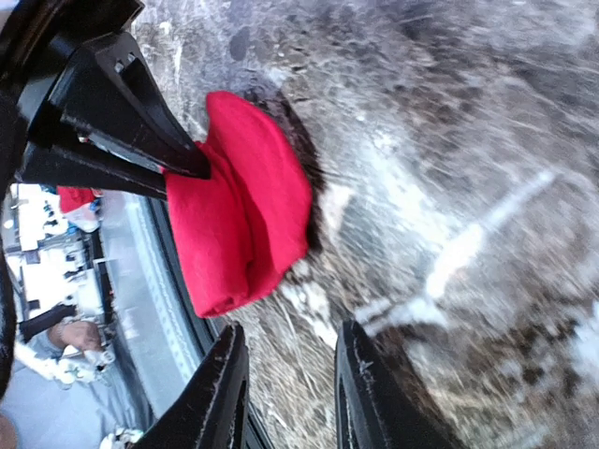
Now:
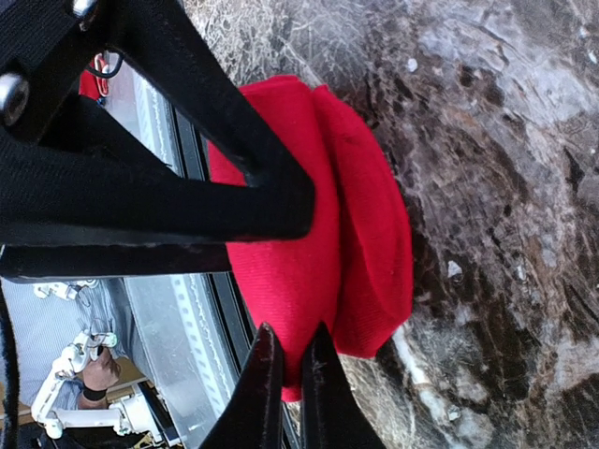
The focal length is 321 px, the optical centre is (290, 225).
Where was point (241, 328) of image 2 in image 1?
[202, 325]
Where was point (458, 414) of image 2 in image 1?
[303, 293]
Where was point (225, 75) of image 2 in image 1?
moved
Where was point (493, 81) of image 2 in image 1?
[253, 92]
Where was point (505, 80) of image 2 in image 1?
[257, 88]
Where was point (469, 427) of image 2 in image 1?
[313, 300]
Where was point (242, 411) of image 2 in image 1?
on the gripper
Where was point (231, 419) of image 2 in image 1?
on the gripper
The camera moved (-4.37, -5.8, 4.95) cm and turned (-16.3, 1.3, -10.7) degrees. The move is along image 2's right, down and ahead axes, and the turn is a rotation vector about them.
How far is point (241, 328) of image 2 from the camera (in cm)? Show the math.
Match in image 1: (202, 325)
Lens distortion: small
Corrected for the turn = (202, 325) rotated by (16.3, -1.3, 10.7) degrees = (189, 214)
Shift in y = 214 - 328 = -114 px
Pixels from centre = 214 - 225 = -11 px
Depth = (focal length * move down - pixels from centre * move ahead) / shift = (321 * (-5.8) - (-11) * 4.95) / (-114) = (-1861.8 - (-54.45)) / (-114) = -1807.35 / (-114) = 15.9 cm
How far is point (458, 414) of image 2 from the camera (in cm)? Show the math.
Match in image 1: (303, 293)
Lens distortion: too large to triangulate
Estimated depth ~ 6.7 cm
